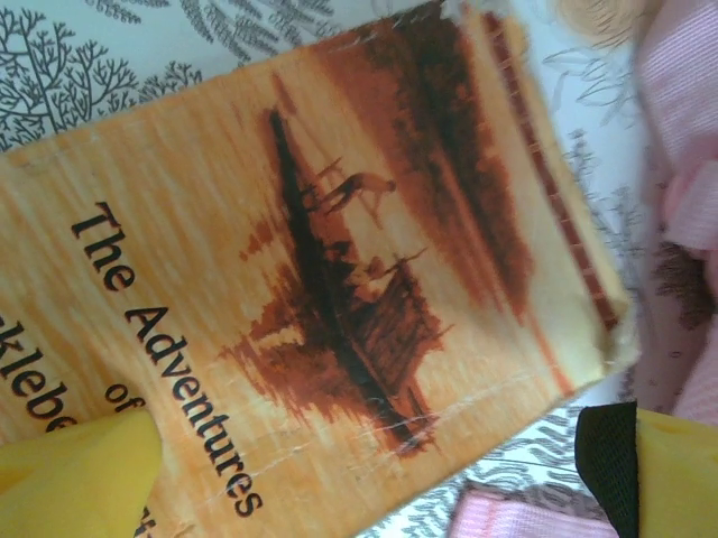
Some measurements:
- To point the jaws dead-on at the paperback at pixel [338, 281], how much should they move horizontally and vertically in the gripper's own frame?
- About 0.007 meters to the left and 0.027 meters up.
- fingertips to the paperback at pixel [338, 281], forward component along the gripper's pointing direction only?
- About 0.017 meters.
